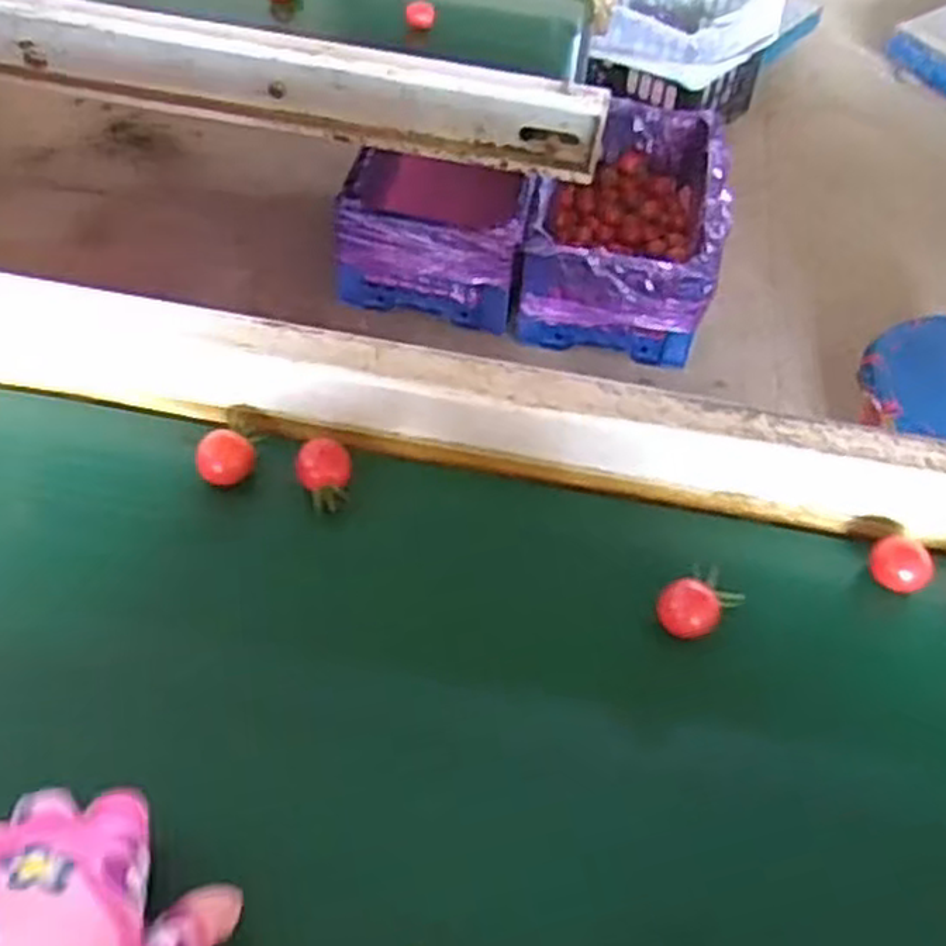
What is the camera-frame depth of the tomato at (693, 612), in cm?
49.7
